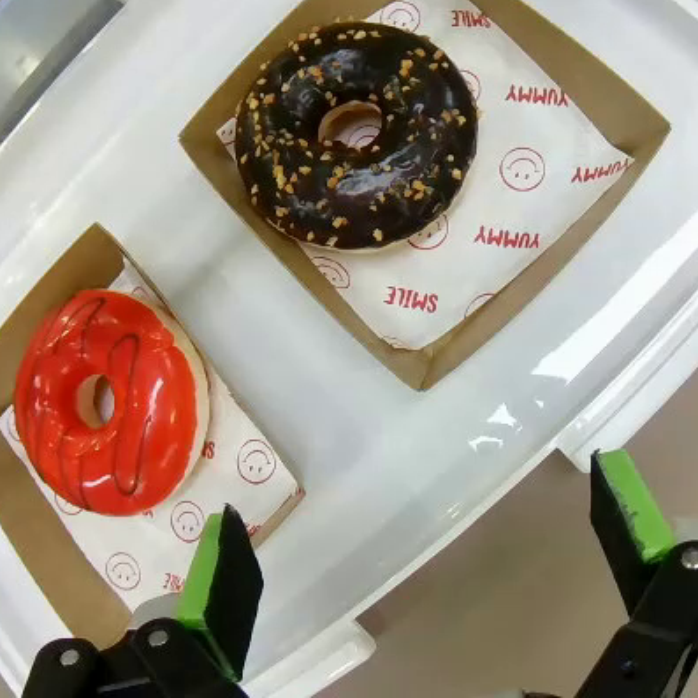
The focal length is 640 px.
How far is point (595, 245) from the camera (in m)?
0.230
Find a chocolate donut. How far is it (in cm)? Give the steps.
Location: (340, 196)
Edge pixels: (236, 136), (475, 136)
Size in the image = 475 - 236 = 239 px
Real size ≈ 8.8 cm
Distance from the camera = focal length · real size / size in the image = 640 · 8.8 / 239 = 23.6 cm
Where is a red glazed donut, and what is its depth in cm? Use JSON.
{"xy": [116, 468], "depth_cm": 22.8}
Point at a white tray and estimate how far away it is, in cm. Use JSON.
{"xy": [401, 468], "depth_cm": 23.6}
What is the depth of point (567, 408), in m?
0.218
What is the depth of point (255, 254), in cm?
26.1
